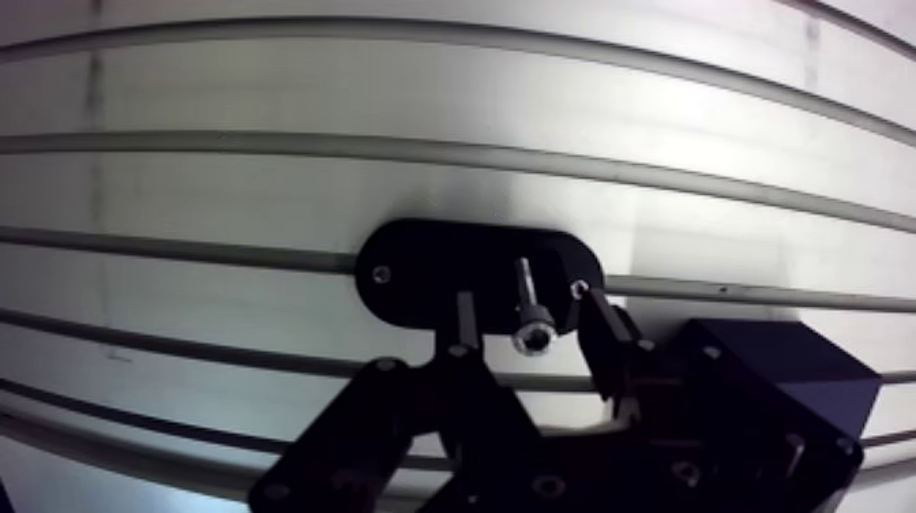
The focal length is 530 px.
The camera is 21.4 cm above the table.
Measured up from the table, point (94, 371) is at 0.0 cm.
